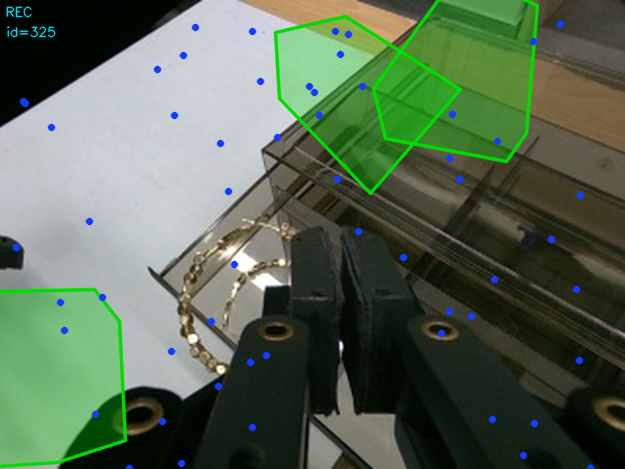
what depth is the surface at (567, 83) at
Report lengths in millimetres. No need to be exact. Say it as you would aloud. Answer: two hundred eighteen millimetres
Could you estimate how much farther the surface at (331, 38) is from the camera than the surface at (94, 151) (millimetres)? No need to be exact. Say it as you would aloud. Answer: sixty millimetres
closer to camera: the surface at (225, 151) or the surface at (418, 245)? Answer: the surface at (418, 245)
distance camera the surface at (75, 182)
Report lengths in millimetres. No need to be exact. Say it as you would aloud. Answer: three hundred twenty-six millimetres
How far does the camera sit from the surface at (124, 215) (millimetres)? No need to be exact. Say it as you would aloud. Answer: three hundred four millimetres
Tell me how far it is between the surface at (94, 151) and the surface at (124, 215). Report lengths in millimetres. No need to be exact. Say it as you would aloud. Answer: eighty millimetres
